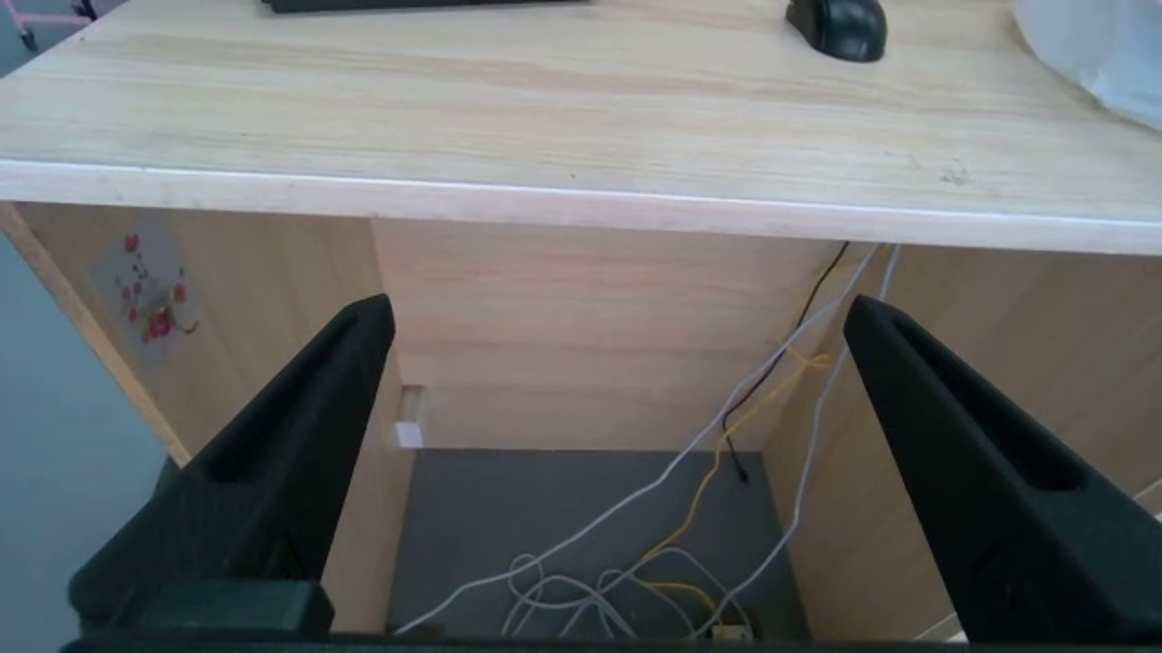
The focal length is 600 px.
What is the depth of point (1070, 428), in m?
0.586
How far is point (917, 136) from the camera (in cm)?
32.3
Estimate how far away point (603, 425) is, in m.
1.192
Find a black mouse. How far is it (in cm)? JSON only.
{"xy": [841, 26], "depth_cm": 39.1}
